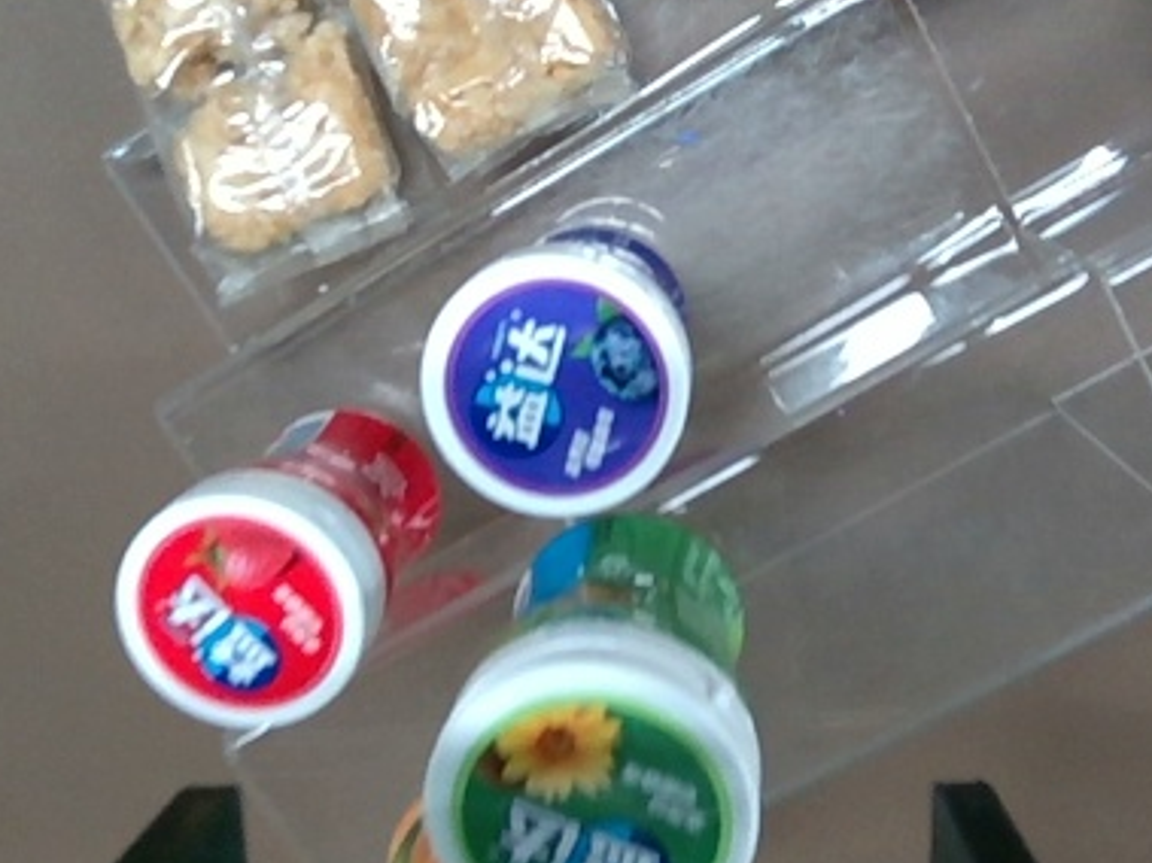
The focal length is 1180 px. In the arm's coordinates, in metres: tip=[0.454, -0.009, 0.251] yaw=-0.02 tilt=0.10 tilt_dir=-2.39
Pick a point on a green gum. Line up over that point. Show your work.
Green gum: at (594, 791)
Going straight down, the gripper lands at: (626, 689)
Offset right in the image ≈ -0.005 m
Offset up in the image ≈ -0.016 m
Image right, in the arm's axes = (cos(yaw), sin(yaw)) = (cos(-0.02), sin(-0.02)) = (1.000, -0.020)
Image up, in the arm's axes = (-sin(yaw), cos(yaw)) = (0.020, 1.000)
Move = offset right · image right + offset up · image up = -0.005 · (1.000, -0.020) + (-0.016) · (0.020, 1.000) = (-0.005, -0.016) m
Goal = tip + move = (0.454, -0.009) + (-0.005, -0.016) = (0.449, -0.025) m
Distance to move = √((-0.005)² + (-0.016)²) = 0.017 m
Lined up before the move (within 0.02 m)? 0.017 < 0.02, so yes
